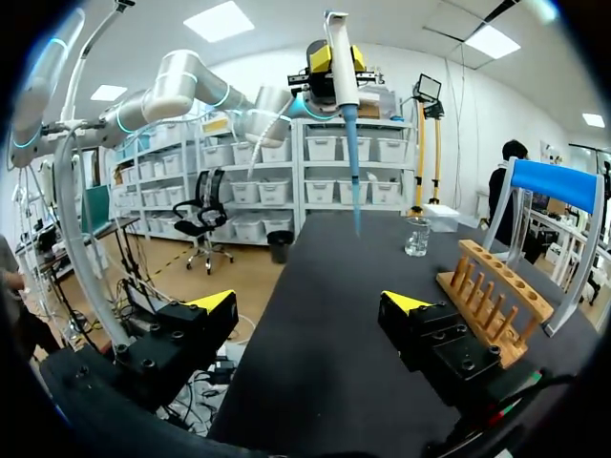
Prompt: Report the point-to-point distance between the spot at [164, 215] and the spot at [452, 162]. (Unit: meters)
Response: The distance separating the spot at [164, 215] and the spot at [452, 162] is roughly 4.1 metres.

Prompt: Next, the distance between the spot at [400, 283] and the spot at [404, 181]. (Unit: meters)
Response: Taking depth into account, the spot at [400, 283] and the spot at [404, 181] are 2.1 metres apart.

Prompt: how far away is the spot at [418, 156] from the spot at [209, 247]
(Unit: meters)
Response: The direct distance between the spot at [209, 247] and the spot at [418, 156] works out to 2.3 metres.

